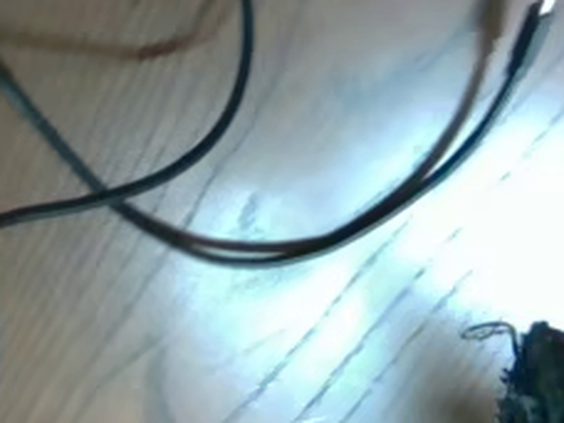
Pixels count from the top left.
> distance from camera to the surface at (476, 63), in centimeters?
I'd estimate 31.4 centimetres.
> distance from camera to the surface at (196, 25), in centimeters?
I'd estimate 29.2 centimetres.
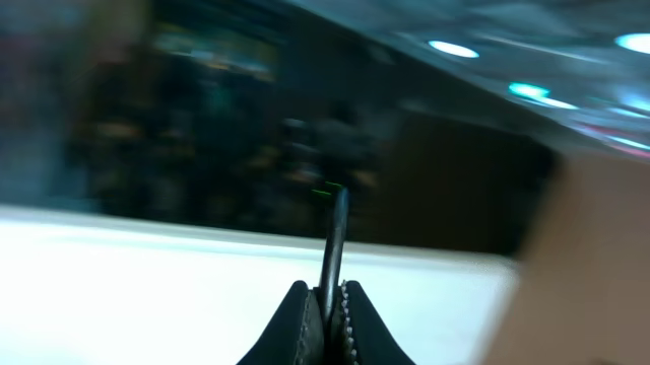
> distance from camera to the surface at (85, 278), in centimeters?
I'd estimate 53.1 centimetres.
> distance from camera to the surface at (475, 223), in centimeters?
I'd estimate 94.2 centimetres.
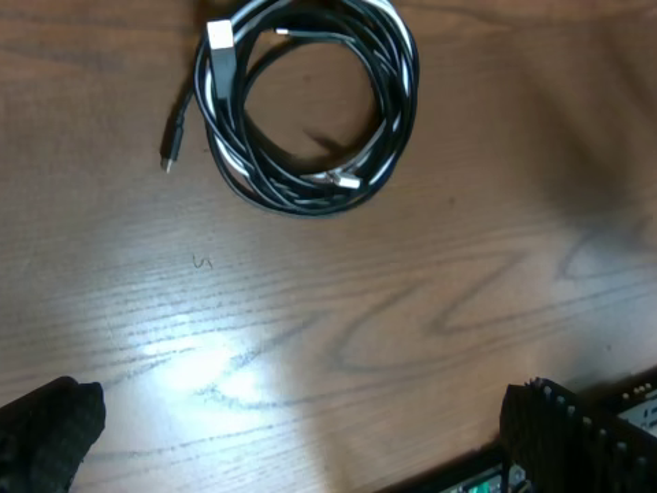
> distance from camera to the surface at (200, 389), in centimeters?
I'd estimate 30.6 centimetres.
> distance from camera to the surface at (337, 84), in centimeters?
I'd estimate 28.7 centimetres.
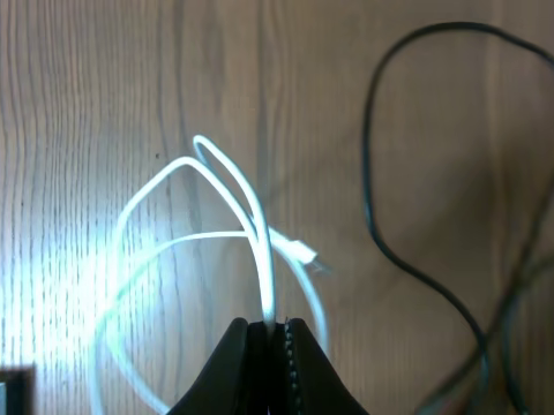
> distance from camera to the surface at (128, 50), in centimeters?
I'd estimate 31.3 centimetres.
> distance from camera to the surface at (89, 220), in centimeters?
I'd estimate 30.7 centimetres.
